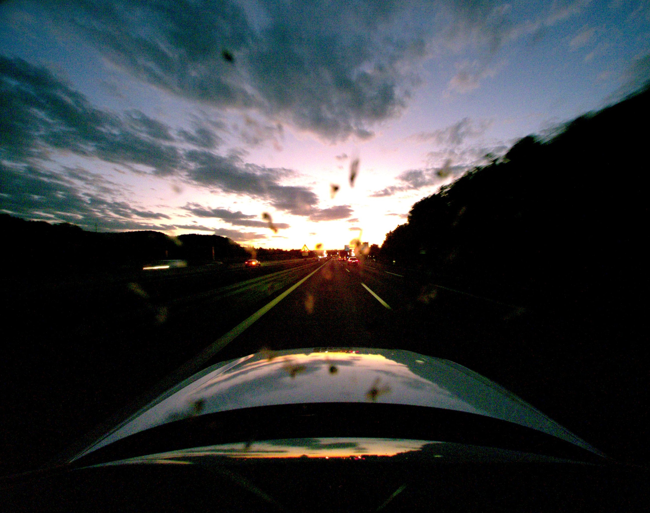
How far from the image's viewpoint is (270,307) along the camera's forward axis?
731cm

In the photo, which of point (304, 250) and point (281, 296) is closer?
point (281, 296)

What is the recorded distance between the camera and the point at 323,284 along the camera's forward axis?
13.6 metres

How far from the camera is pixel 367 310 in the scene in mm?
6702

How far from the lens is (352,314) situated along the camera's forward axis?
20.8 feet

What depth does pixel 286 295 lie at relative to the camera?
952cm

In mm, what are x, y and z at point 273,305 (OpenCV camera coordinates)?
(-1786, 1581, 7697)

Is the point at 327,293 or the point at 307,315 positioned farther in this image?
the point at 327,293

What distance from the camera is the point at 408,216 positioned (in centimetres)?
5981

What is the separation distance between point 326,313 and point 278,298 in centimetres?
299

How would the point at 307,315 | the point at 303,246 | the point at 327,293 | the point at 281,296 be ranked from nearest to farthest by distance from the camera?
the point at 307,315, the point at 281,296, the point at 327,293, the point at 303,246

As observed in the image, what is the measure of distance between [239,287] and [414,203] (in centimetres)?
5856

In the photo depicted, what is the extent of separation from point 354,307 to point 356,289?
3.89 meters

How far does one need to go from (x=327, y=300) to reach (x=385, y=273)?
560 inches

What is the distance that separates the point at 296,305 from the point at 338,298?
189cm

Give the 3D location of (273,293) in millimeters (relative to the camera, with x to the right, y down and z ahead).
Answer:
(-2347, 1600, 10118)

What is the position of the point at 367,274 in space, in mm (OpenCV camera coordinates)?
(3221, 1614, 20798)

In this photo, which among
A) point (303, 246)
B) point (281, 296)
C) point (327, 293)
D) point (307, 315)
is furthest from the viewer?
point (303, 246)

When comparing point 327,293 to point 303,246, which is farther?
point 303,246

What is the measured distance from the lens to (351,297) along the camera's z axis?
29.4 ft

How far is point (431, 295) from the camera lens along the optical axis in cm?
915

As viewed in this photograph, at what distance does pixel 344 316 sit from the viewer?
6179mm

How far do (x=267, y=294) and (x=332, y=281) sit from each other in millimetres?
5393
